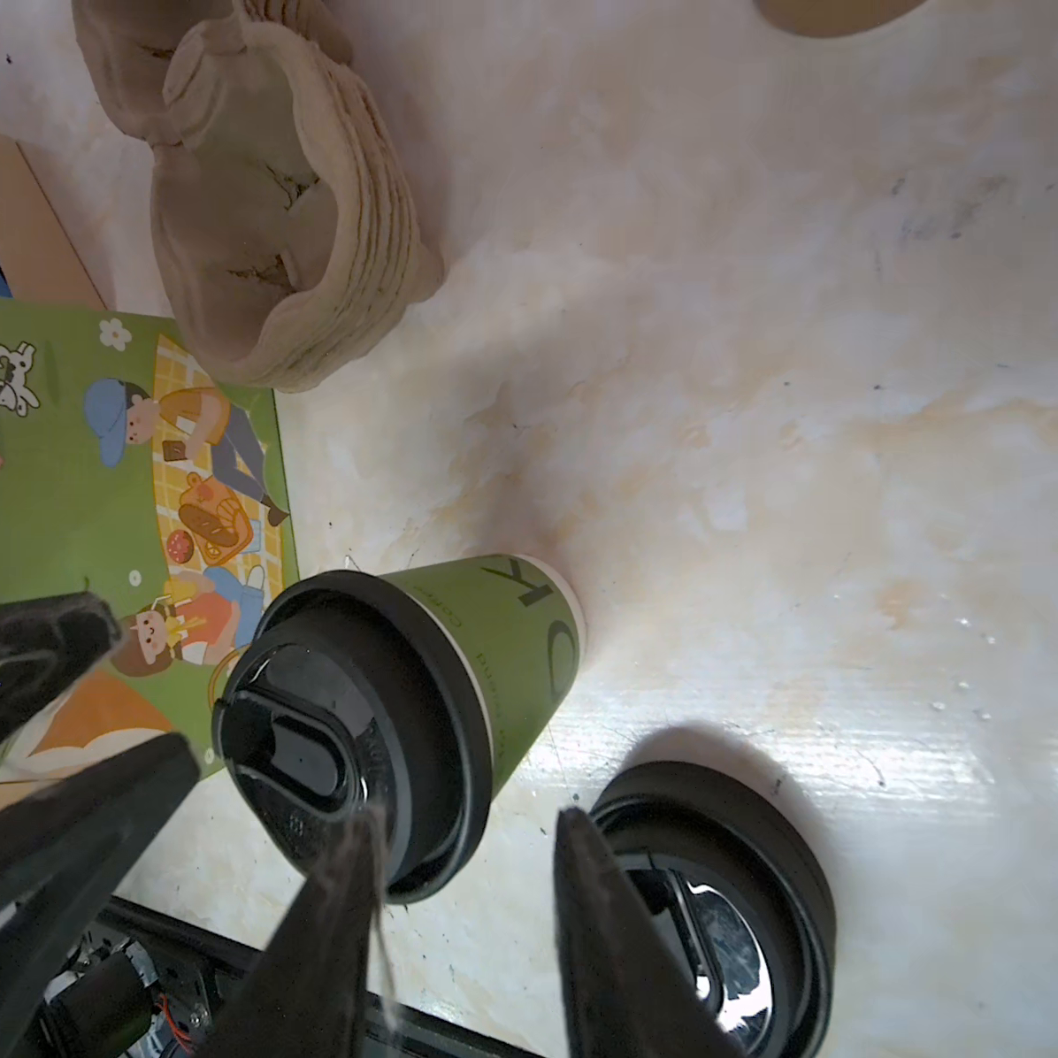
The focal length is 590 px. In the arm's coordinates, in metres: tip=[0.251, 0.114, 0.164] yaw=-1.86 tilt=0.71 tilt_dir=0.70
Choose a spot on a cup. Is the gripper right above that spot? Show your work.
Cup: pixel (508, 643)
Spot straight below the gripper: (696, 612)
Offset right in the picture ≈ -0.039 m
Offset up in the picture ≈ 0.001 m
Picture right, in the arm's axes = (cos(yaw), sin(yaw)) = (cos(-1.86), sin(-1.86)) = (-0.285, -0.958)
Picture up, in the arm's axes = (-sin(yaw), cos(yaw)) = (0.958, -0.285)
Move = offset right * picture right + offset up * picture up = -0.039 * (-0.285, -0.958) + 0.001 * (0.958, -0.285) = (0.012, 0.037) m
New position = tip + move = (0.251, 0.114) + (0.012, 0.037) = (0.263, 0.151) m
Distance to move = sqrt(0.012^2 + 0.037^2) = 0.039 m
Lined up (within 0.02 m)? 0.039 >= 0.02, so no
